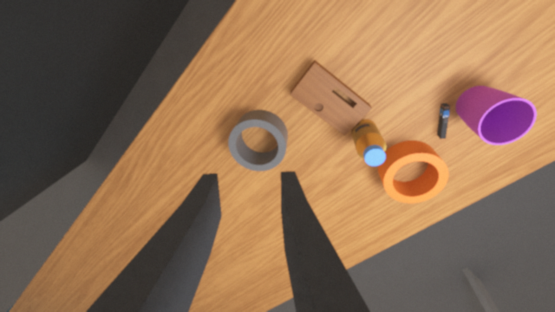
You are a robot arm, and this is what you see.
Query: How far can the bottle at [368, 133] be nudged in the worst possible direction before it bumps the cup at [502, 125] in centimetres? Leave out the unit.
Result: 12.2
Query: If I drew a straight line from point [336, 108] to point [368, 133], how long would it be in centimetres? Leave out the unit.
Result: 6.6
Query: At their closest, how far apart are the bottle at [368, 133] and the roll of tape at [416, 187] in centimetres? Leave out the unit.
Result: 3.7
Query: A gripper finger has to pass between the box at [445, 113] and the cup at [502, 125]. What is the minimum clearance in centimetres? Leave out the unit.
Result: 1.3
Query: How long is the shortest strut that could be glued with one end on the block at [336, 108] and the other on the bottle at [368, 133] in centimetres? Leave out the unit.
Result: 0.6
